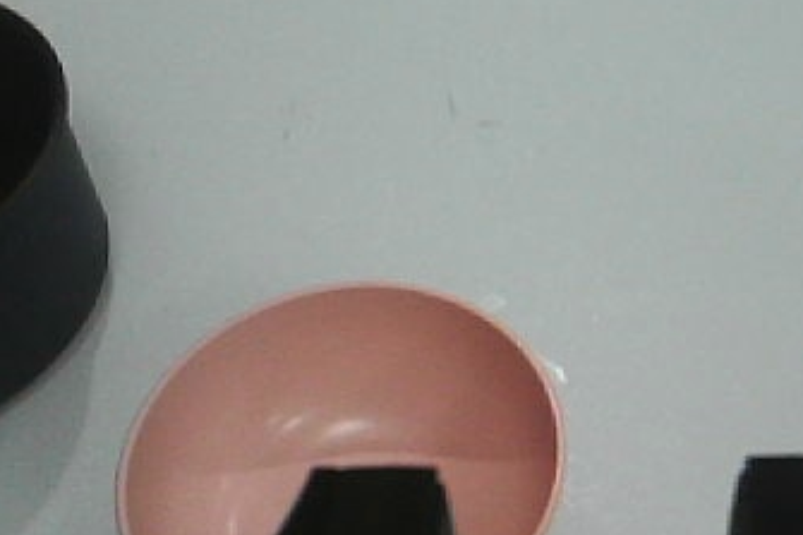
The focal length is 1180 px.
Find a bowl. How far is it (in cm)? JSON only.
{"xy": [365, 373], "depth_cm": 40.5}
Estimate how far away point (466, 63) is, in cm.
57.3
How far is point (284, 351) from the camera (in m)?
0.40
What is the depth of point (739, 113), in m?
0.55
